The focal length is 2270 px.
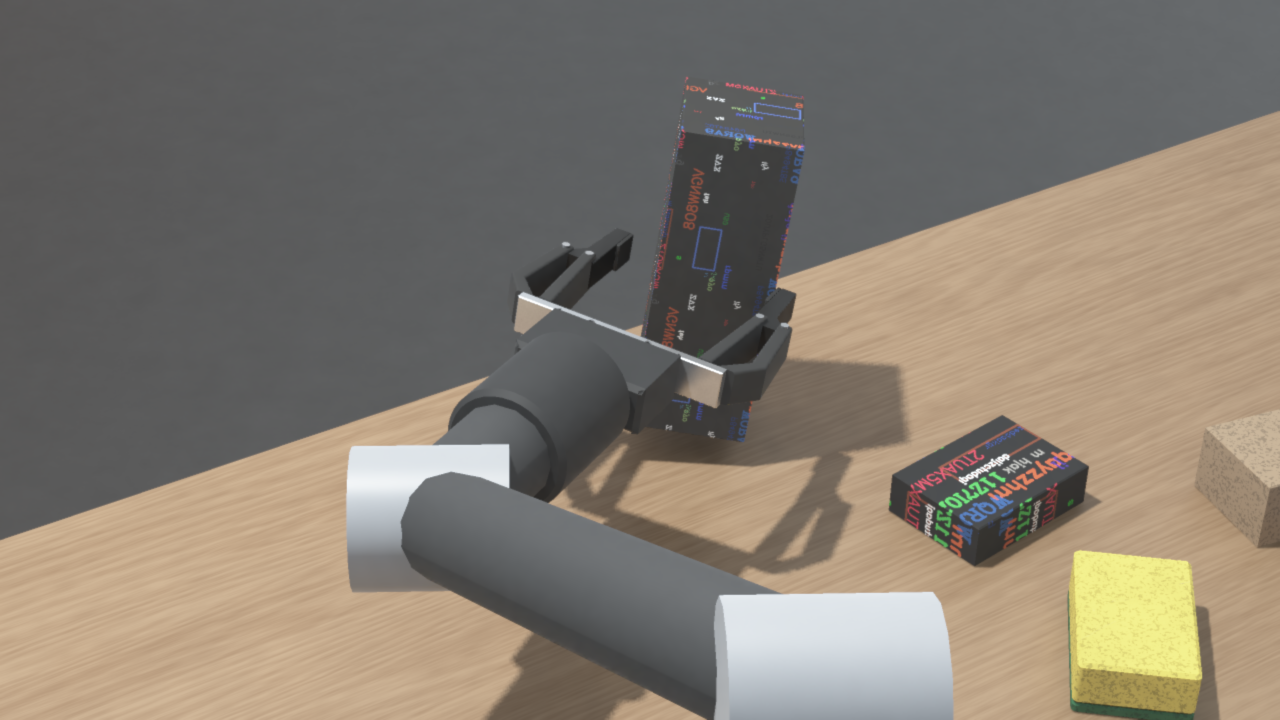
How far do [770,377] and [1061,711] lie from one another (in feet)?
0.76

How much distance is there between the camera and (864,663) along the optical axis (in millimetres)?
740

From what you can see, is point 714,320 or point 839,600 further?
point 714,320

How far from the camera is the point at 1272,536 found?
4.237ft

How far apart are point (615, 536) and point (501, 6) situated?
3.14 m

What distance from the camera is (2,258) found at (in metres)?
3.23

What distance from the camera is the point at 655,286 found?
1.29m

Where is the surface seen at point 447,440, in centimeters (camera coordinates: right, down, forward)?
(-9.1, 3.8, 107.4)

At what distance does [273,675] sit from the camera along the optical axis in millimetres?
1187

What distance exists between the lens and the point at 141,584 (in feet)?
4.09

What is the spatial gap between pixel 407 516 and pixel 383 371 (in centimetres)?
200.0

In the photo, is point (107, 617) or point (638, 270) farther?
point (638, 270)

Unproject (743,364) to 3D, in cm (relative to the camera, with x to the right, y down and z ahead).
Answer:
(5.5, 0.2, 120.1)

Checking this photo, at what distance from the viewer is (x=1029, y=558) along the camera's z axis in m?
1.28

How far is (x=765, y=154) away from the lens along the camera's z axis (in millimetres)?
1242

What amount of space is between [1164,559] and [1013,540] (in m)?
0.09

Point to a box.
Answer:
(722,230)

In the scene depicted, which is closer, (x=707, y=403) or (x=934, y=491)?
(x=707, y=403)
